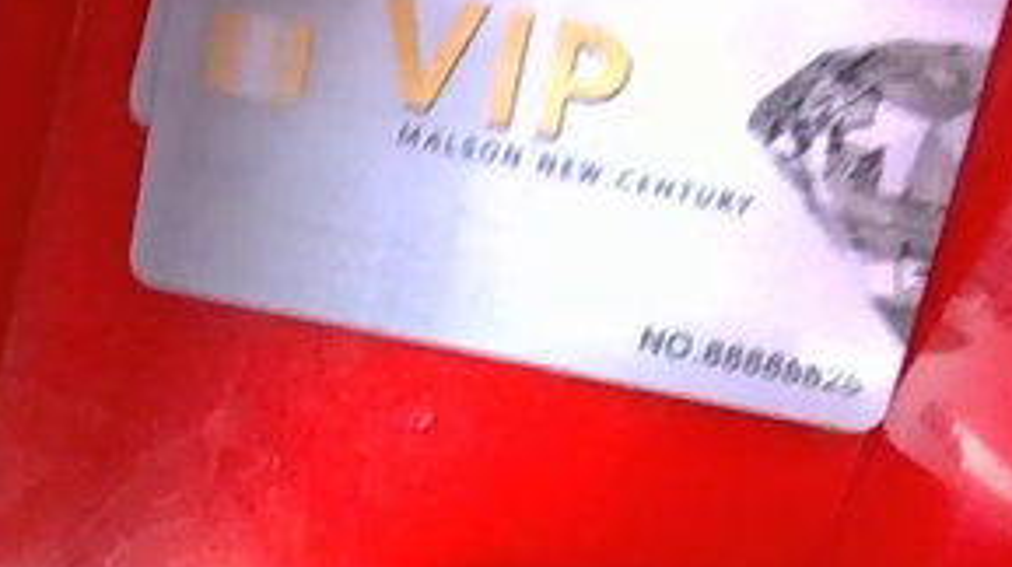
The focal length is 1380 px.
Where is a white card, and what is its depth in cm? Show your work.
Pixel: (565, 103)
Edges: (159, 19), (952, 182)
Size in the image = sqrt((952 - 159)**2 + (182 - 19)**2) = 810 px
Actual size ~ 8.5 cm
Depth = focal length * actual size / size in the image = 1380 * 8.5 / 810 = 14.5 cm
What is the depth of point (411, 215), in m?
0.15
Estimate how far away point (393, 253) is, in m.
0.15
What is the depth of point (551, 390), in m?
0.15
